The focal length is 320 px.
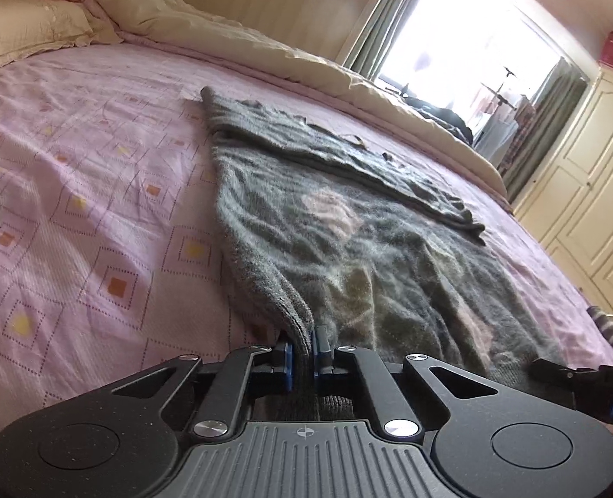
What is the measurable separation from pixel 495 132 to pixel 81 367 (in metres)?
2.69

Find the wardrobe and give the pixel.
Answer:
(603, 178)

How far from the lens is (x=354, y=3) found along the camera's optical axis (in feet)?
5.73

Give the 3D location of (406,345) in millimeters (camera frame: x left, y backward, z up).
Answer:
(-66, -198, -63)

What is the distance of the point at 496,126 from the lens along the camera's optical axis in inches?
81.29

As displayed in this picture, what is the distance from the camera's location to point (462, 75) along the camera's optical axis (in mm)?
2294

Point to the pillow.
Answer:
(14, 44)

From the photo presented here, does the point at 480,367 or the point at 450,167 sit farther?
the point at 450,167

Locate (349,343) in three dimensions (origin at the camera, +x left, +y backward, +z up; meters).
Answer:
(-0.025, -0.180, -0.054)

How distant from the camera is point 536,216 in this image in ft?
6.37

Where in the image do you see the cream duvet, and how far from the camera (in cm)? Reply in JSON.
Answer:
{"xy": [265, 61], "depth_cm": 74.2}

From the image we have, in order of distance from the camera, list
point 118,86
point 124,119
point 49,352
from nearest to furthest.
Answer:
point 49,352
point 124,119
point 118,86

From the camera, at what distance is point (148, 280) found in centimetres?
15.1

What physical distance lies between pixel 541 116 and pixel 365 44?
177.0 cm

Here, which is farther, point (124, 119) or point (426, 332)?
point (124, 119)

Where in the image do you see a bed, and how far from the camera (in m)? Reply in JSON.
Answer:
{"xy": [70, 213], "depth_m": 0.150}

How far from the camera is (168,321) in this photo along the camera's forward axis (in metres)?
0.14

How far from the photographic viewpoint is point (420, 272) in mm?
275

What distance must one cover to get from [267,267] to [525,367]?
261mm

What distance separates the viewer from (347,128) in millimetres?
650

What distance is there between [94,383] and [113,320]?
0.108ft
